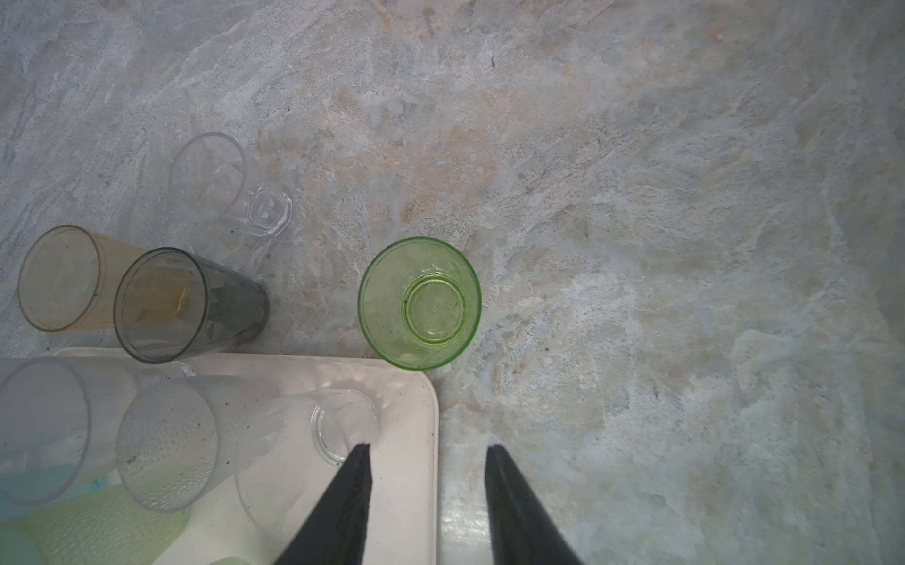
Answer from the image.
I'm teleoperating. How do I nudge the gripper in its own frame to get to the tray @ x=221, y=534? left by 17.1 centimetres; down by 20.9 centimetres; forward by 8.8 centimetres
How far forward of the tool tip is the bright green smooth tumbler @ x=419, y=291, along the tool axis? approx. 17.4 centimetres
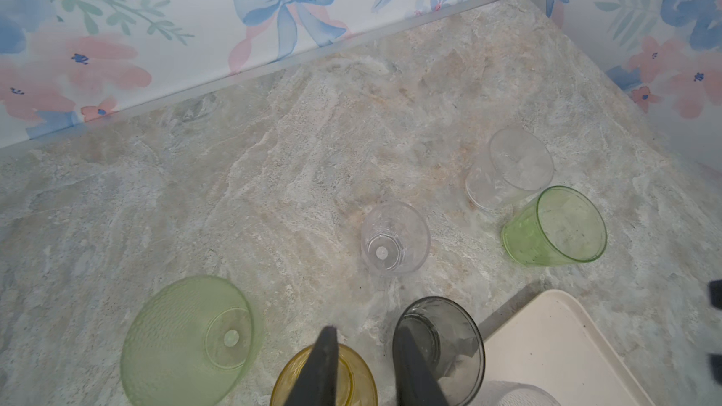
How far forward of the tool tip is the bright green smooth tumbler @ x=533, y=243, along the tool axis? approx. 16.3 centimetres
